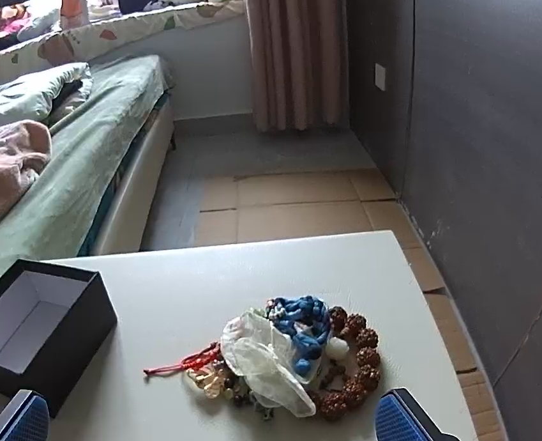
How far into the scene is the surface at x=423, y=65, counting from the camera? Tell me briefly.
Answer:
Maybe 99.0 cm.
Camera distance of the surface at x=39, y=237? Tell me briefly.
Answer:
Approximately 48.5 cm.
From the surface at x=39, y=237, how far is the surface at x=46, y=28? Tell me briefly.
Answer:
Straight line: 207.8 cm.
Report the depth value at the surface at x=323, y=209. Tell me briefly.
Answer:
Close to 129.2 cm.
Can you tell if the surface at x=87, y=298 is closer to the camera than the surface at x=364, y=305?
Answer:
Yes
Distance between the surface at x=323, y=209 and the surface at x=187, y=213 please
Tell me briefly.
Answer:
Somewhere around 45.7 cm.
